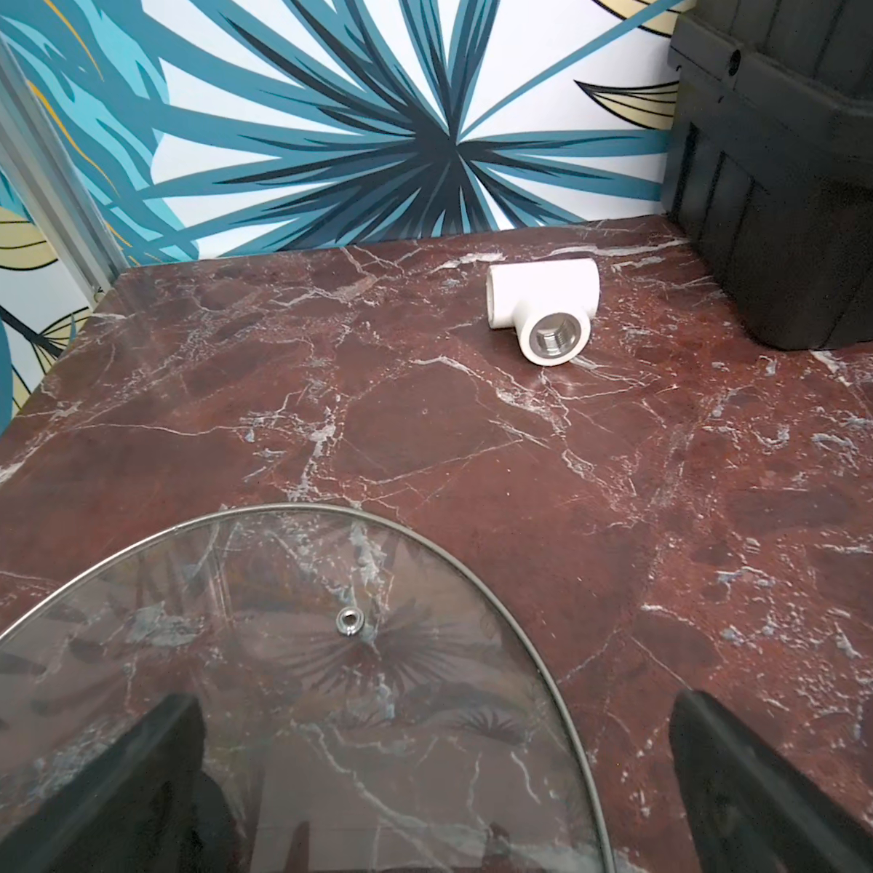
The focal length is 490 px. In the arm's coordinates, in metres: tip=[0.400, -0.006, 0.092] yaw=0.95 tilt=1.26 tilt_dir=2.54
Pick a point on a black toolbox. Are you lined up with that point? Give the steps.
Black toolbox: pixel (855, 110)
Where the gripper would land if lowered vertically: (451, 803)
Gap right in the picture ≈ 0.163 m
Gap up in the picture ≈ 0.182 m
Picture right, in the arm's axes = (cos(yaw), sin(yaw)) = (cos(0.95), sin(0.95)) = (0.582, 0.813)
Picture up, in the arm's axes = (-sin(yaw), cos(yaw)) = (-0.813, 0.582)
Move = gap right × picture right + gap up × picture up = 0.163 × (0.582, 0.813) + 0.182 × (-0.813, 0.582) = (-0.053, 0.238) m
Target = tip + move = (0.400, -0.006) + (-0.053, 0.238) = (0.347, 0.232) m
Length of the move = √((-0.053)² + 0.238²) = 0.244 m
Lined up (within 0.02 m)? 0.244 ≥ 0.02, so no
